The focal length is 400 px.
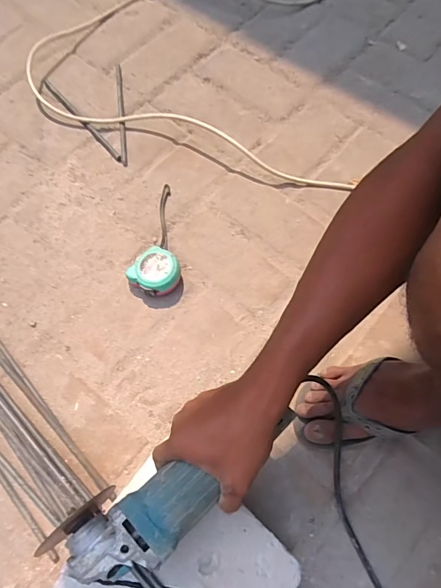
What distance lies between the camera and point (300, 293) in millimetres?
347

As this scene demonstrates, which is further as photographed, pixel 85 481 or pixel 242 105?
pixel 242 105

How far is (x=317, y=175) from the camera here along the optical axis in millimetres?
695

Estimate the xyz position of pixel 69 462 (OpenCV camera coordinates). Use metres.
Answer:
(-0.192, 0.216, 0.463)

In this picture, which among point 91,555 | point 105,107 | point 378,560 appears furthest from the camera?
point 105,107

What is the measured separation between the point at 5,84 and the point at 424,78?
2.581 ft

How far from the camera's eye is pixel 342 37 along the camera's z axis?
0.864m

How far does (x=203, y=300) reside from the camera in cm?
58.2

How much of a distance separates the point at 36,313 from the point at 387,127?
67.2cm

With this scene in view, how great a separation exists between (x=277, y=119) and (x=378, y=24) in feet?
1.108

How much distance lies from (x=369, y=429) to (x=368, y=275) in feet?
0.770

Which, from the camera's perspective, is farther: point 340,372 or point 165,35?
point 165,35

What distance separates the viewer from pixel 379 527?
18.12 inches

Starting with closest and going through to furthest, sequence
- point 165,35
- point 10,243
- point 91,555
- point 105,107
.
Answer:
point 91,555 < point 10,243 < point 105,107 < point 165,35

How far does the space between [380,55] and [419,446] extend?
0.732 m

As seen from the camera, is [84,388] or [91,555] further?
[84,388]

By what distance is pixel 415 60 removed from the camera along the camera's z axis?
2.785ft

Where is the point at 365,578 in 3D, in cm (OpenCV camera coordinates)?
(16.7, 33.2, 43.5)

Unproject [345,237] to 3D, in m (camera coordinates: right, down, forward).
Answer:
(0.095, -0.040, 0.325)

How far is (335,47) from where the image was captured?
854mm

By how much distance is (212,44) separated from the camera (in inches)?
32.98

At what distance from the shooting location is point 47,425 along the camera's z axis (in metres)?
0.483

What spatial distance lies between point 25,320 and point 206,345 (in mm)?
267
